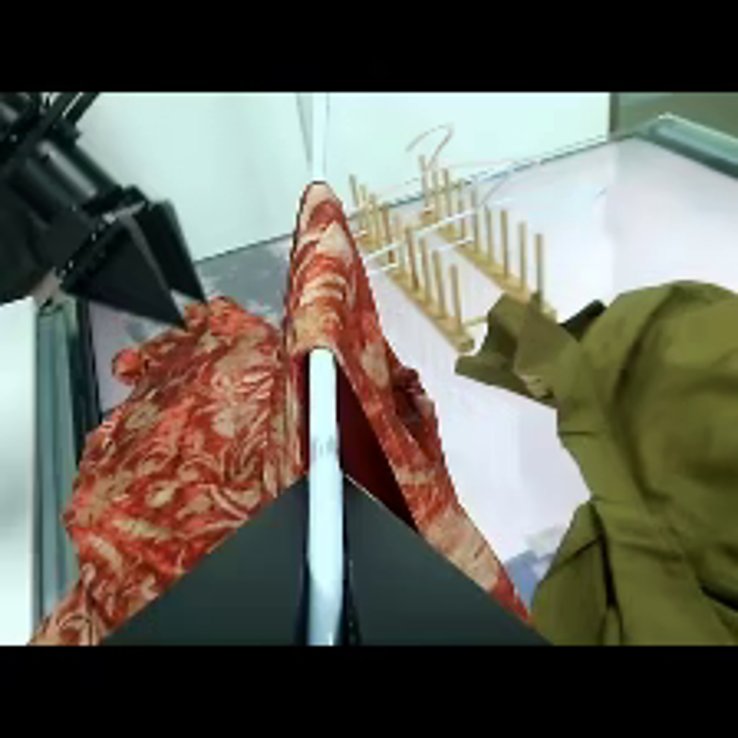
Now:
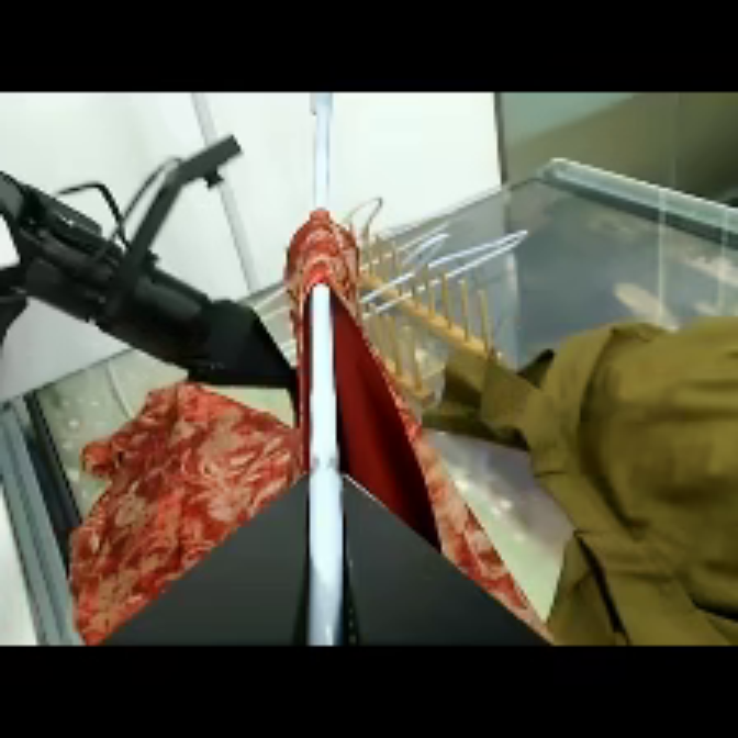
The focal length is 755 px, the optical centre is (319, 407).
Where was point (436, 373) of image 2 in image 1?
[478, 318]
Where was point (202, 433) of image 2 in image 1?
[225, 347]
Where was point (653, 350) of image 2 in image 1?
[716, 315]
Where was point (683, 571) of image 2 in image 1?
[697, 553]
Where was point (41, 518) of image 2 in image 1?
[64, 416]
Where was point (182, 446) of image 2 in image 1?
[203, 358]
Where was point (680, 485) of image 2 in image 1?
[713, 462]
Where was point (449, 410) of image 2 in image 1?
[483, 358]
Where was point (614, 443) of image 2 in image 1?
[651, 409]
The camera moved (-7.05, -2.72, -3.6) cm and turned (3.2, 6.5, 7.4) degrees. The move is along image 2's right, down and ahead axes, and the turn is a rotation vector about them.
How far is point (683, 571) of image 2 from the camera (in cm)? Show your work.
Match in image 1: (697, 553)
Lens distortion: small
Without the rotation = (697, 553) rotated by (-3.2, -6.5, -7.4) degrees = (616, 546)
Parallax in x = 616 - 683 = -67 px
Pixels from centre = 616 - 319 = 297 px
Depth = (focal length * move right - pixels from centre * move ahead) / parallax = (755 * (-7.05) - 297 * (-3.6)) / (-67) = (-5322.75 - (-1069.2)) / (-67) = -4253.55 / (-67) = 63.5 cm
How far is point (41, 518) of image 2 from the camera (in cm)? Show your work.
Match in image 1: (64, 416)
Lens distortion: small
Without the rotation = (64, 416) rotated by (-3.2, -6.5, -7.4) degrees = (-30, 500)
Parallax in x = -30 - 41 = -71 px
Pixels from centre = -30 - 319 = -349 px
Depth = (focal length * move right - pixels from centre * move ahead) / parallax = (755 * (-7.05) - (-349) * (-3.6)) / (-71) = (-5322.75 - 1256.4) / (-71) = -6579.15 / (-71) = 92.7 cm
